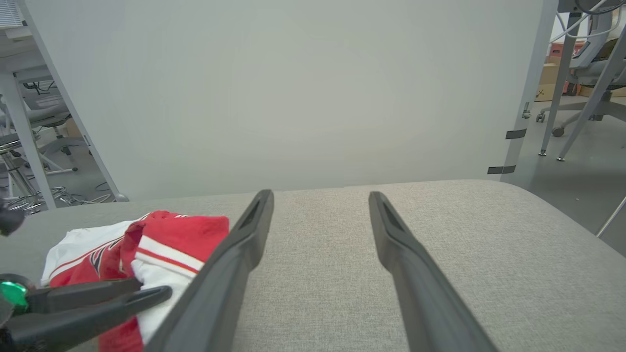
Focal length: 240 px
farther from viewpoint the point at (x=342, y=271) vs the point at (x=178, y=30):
The point at (x=178, y=30)
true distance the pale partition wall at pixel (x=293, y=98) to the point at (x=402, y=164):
0.327 metres
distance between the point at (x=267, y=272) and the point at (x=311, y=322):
0.078 metres
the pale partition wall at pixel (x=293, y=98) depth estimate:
0.582 metres
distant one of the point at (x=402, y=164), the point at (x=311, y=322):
The point at (x=402, y=164)
